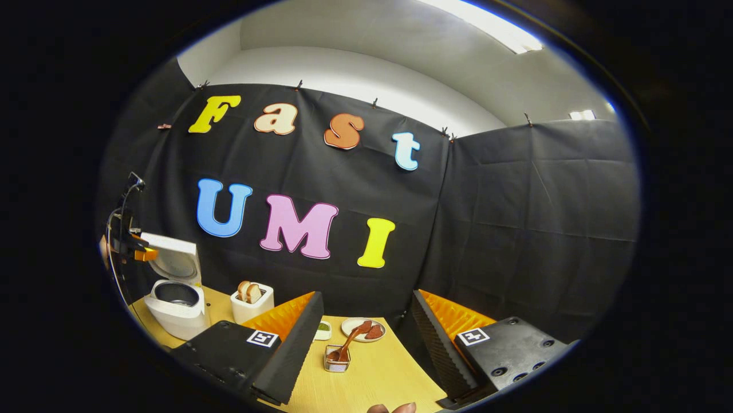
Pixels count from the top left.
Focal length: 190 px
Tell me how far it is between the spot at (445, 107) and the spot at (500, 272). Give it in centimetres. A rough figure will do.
197 centimetres
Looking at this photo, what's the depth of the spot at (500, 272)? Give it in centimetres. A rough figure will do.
63 centimetres
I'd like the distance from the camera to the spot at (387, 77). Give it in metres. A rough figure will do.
1.30 metres
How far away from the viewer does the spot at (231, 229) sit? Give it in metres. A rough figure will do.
0.72 metres
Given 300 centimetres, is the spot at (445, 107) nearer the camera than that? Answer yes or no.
yes
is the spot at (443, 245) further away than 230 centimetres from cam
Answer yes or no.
no
